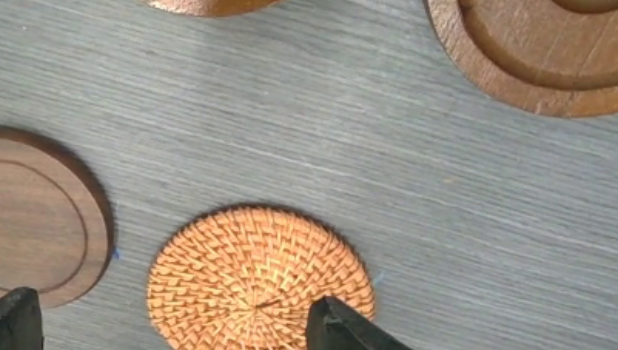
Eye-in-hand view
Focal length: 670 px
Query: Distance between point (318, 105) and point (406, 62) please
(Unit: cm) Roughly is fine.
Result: approx. 3 cm
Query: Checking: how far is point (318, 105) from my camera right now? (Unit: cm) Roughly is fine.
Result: approx. 26 cm
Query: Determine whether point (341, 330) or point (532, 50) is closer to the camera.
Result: point (341, 330)
